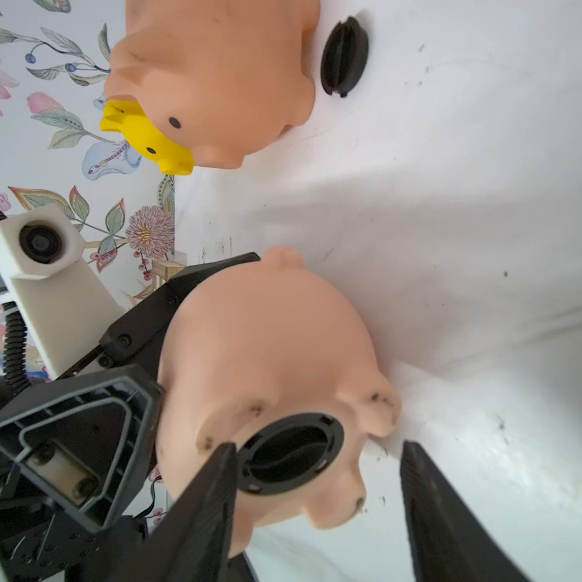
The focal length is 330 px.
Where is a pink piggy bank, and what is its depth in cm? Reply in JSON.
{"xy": [273, 380], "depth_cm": 10.4}
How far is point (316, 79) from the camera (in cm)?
20.5
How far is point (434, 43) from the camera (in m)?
0.136
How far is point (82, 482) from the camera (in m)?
0.130
